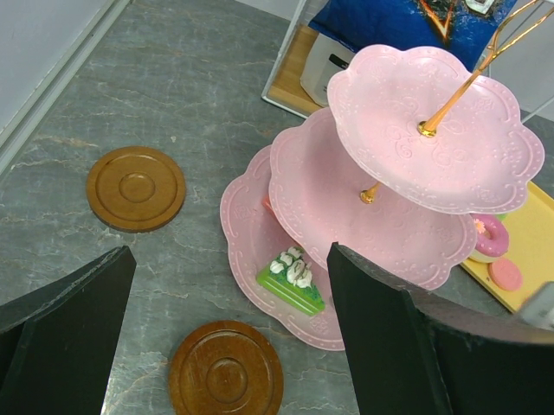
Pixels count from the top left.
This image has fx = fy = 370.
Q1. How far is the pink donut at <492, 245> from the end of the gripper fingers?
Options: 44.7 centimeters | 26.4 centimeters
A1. 44.7 centimeters

